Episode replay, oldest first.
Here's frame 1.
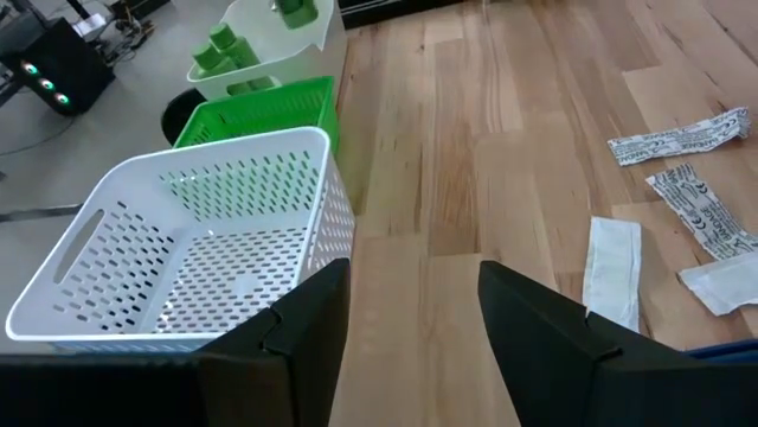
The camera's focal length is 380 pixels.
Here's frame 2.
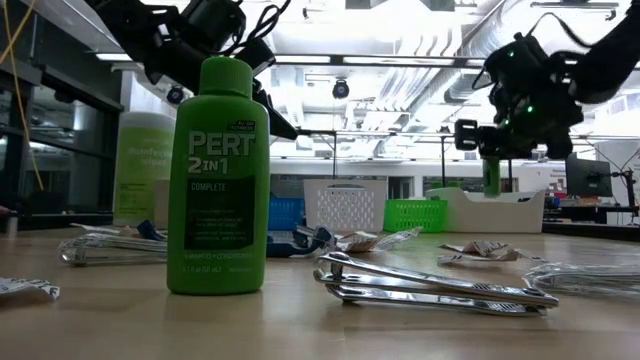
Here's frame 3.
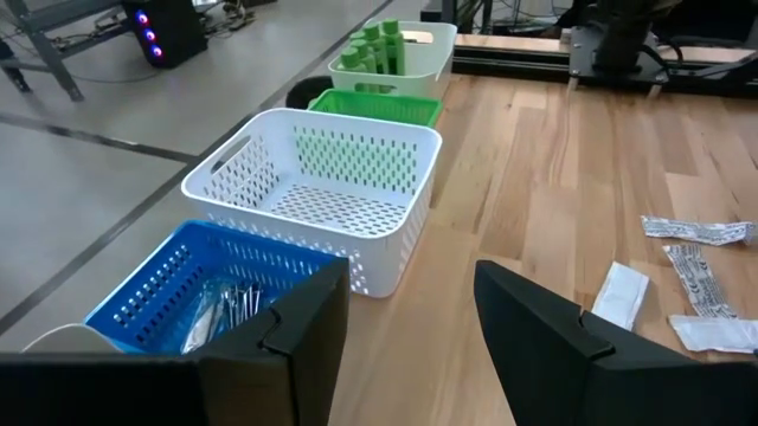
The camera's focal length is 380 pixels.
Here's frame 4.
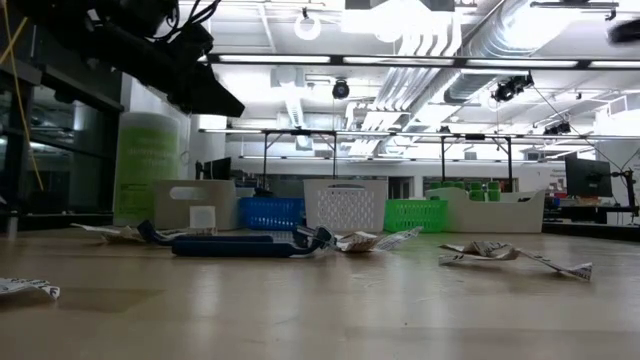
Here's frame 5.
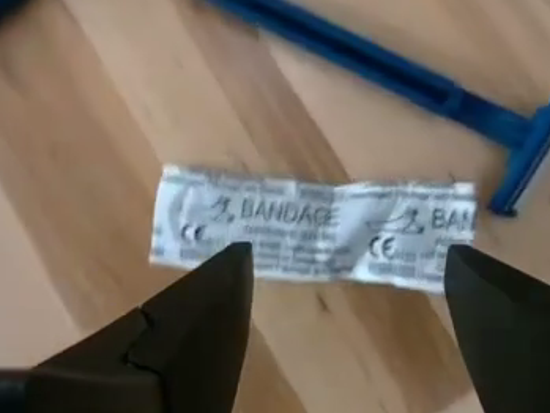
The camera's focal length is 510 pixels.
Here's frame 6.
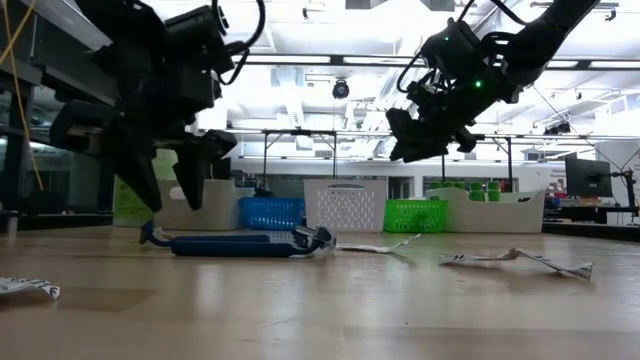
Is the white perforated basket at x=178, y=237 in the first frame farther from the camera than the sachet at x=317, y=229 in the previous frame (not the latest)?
yep
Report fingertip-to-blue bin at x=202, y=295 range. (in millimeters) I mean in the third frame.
280 mm
